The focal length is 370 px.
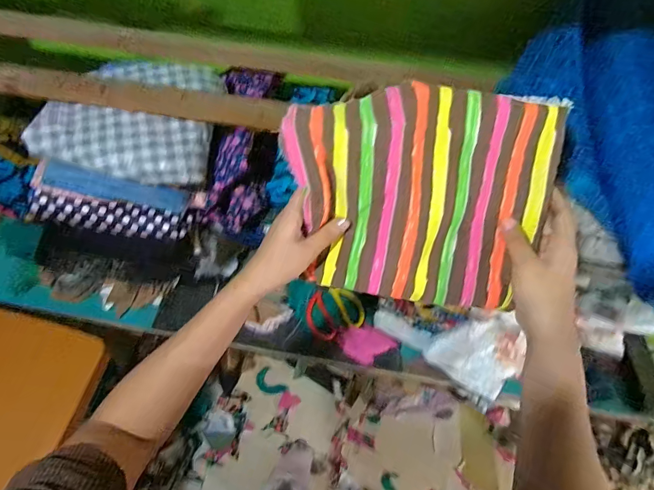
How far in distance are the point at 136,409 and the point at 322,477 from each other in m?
1.01

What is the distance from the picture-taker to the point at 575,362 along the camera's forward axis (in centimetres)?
33.5

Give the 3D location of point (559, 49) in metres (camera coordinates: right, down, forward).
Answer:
(0.304, -0.259, 0.522)

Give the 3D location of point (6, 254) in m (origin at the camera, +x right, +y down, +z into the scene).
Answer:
(-0.765, 0.022, 0.828)

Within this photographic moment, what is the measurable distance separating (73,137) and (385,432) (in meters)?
1.20

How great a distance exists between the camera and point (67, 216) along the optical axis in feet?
1.77

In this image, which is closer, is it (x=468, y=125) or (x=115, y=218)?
(x=468, y=125)

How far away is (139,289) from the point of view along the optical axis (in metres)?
0.81

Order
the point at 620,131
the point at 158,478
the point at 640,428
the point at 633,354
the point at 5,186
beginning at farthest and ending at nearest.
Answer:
the point at 640,428 → the point at 158,478 → the point at 633,354 → the point at 5,186 → the point at 620,131

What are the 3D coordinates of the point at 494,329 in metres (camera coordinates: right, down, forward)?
(0.276, 0.141, 0.651)

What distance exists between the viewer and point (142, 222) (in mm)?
543

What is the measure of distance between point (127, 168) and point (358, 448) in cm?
111.7

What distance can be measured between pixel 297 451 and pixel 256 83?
1.10 m

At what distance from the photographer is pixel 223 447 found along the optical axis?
1.18m

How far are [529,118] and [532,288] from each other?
0.497 ft

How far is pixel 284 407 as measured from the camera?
1.26 m

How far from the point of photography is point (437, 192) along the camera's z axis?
35.5 centimetres

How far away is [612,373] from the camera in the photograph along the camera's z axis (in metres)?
0.86

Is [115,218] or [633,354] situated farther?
[633,354]

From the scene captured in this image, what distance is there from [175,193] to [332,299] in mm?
435

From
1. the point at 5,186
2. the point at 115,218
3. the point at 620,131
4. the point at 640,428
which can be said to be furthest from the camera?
the point at 640,428

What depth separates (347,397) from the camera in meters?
1.29

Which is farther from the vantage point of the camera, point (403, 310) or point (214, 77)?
point (403, 310)
